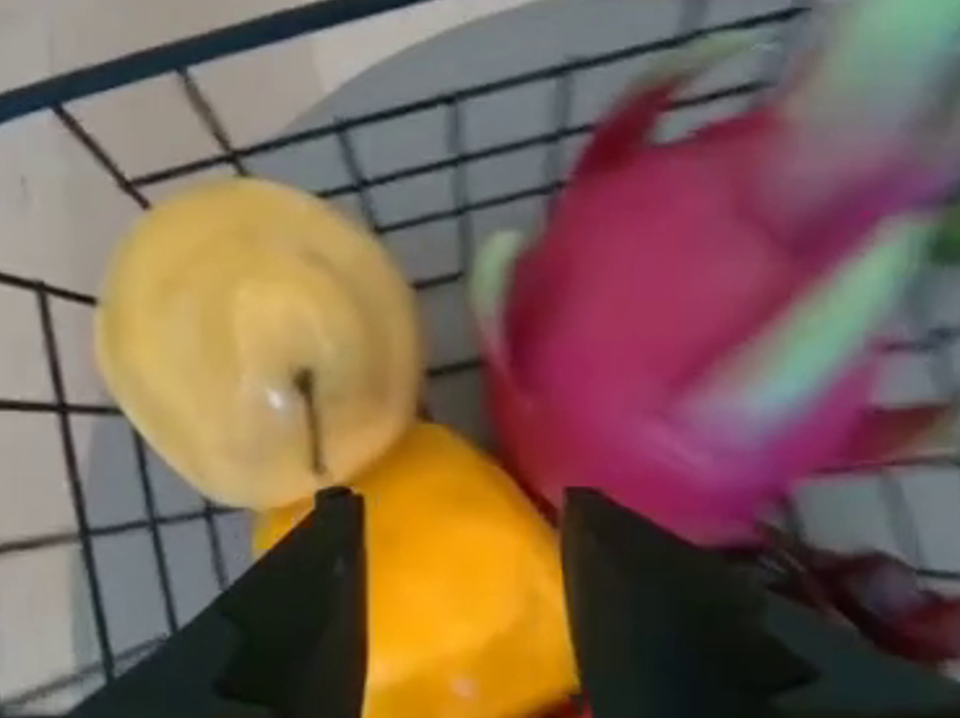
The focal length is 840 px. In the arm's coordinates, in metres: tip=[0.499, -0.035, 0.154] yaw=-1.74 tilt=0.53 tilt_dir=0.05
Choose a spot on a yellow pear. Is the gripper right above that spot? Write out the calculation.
Yellow pear: pixel (258, 355)
Spot straight below the gripper: (458, 529)
Offset right in the image ~ -0.039 m
Offset up in the image ~ 0.035 m
Image right, in the arm's axes = (cos(yaw), sin(yaw)) = (cos(-1.74), sin(-1.74)) = (-0.168, -0.986)
Image up, in the arm's axes = (-sin(yaw), cos(yaw)) = (0.986, -0.168)
Move = offset right * image right + offset up * image up = -0.039 * (-0.168, -0.986) + 0.035 * (0.986, -0.168) = (0.041, 0.033) m
Target = tip + move = (0.499, -0.035) + (0.041, 0.033) = (0.540, -0.002) m
Distance to move = sqrt(0.041**2 + 0.033**2) = 0.053 m
Lined up (within 0.02 m)? 0.053 >= 0.02, so no
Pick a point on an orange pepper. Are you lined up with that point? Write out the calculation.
Orange pepper: pixel (440, 604)
Spot straight below the gripper: (458, 529)
Offset right in the image ~ -0.004 m
Offset up in the image ~ -0.017 m
Image right, in the arm's axes = (cos(yaw), sin(yaw)) = (cos(-1.74), sin(-1.74)) = (-0.168, -0.986)
Image up, in the arm's axes = (-sin(yaw), cos(yaw)) = (0.986, -0.168)
Move = offset right * image right + offset up * image up = -0.004 * (-0.168, -0.986) + (-0.017) * (0.986, -0.168) = (-0.016, 0.007) m
Target = tip + move = (0.499, -0.035) + (-0.016, 0.007) = (0.483, -0.028) m
Distance to move = sqrt((-0.016)**2 + 0.007**2) = 0.017 m
Lined up (within 0.02 m)? 0.017 < 0.02, so yes
